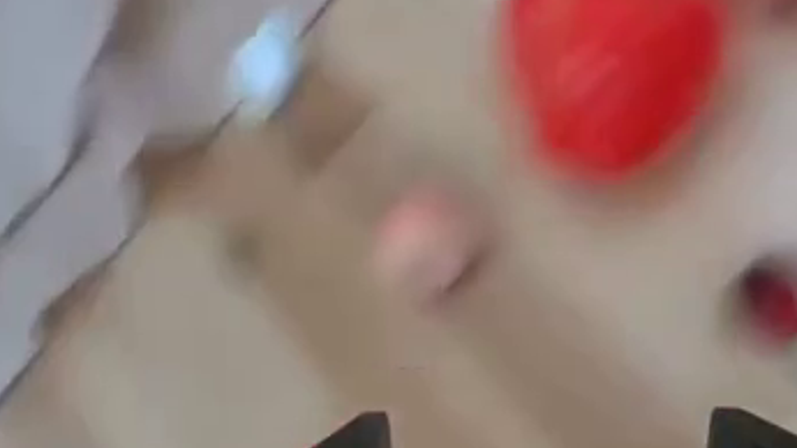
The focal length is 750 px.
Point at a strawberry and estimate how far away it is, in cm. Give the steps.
Location: (617, 61)
Endpoints: (511, 70), (721, 70)
Size in the image = 721 − 511 = 210 px
Actual size ≈ 5.2 cm
Distance = focal length × actual size / size in the image = 750 × 5.2 / 210 = 18.6 cm
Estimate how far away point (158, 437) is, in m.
0.28
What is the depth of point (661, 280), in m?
0.21
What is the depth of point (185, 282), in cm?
28.4
